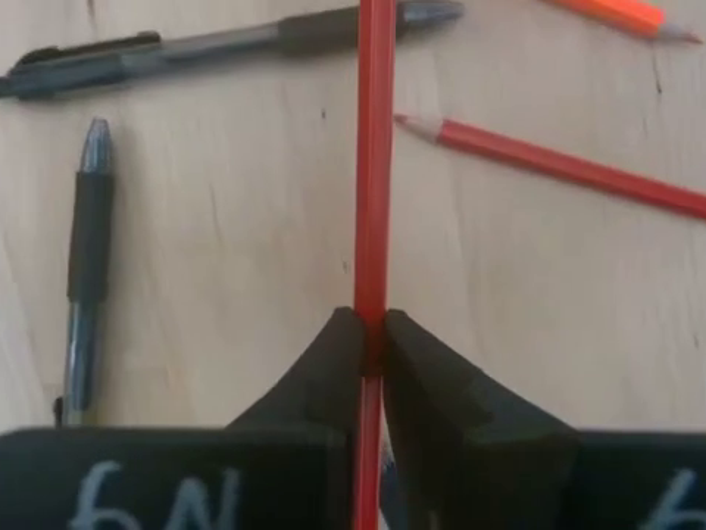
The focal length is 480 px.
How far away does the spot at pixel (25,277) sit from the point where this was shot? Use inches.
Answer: 6 in
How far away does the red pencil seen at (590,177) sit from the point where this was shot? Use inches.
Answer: 6 in
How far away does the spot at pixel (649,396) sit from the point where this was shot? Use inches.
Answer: 6 in
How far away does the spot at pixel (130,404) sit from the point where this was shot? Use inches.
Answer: 6 in
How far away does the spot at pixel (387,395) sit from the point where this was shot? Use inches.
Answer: 4 in
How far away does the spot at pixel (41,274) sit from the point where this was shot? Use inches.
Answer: 6 in
